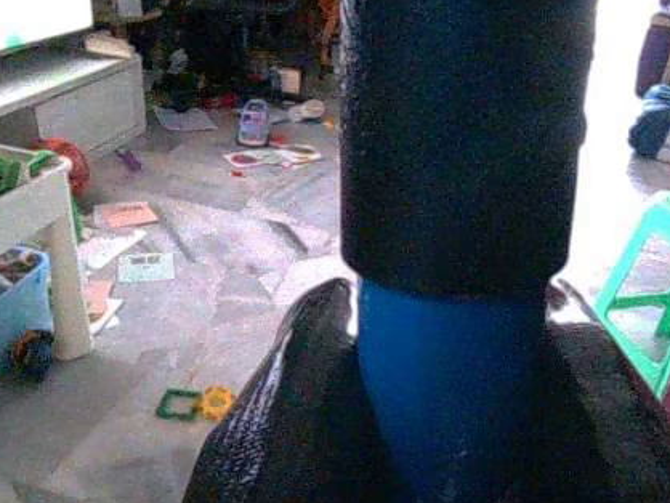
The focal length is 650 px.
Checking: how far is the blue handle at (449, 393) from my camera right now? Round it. 6 centimetres
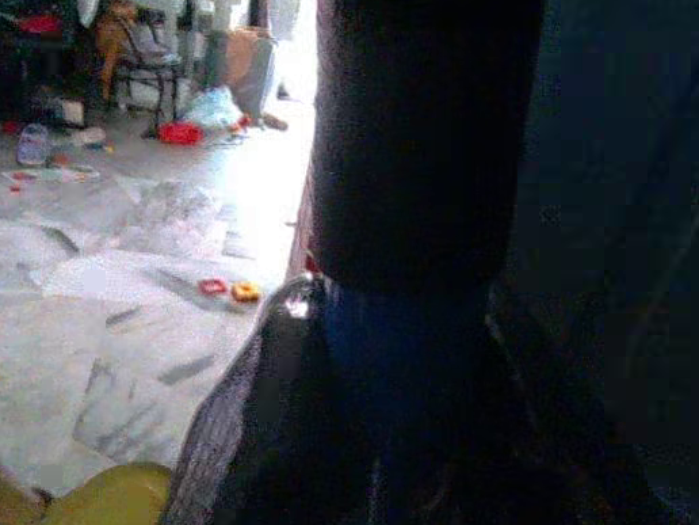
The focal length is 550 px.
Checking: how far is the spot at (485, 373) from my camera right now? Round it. 7 centimetres
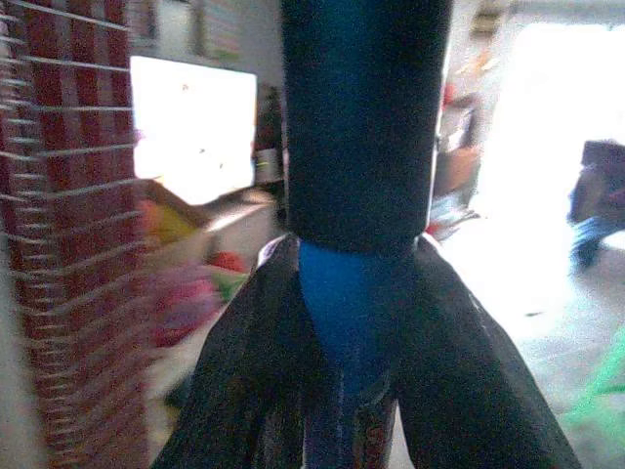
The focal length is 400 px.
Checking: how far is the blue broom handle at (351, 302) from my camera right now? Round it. 6 centimetres
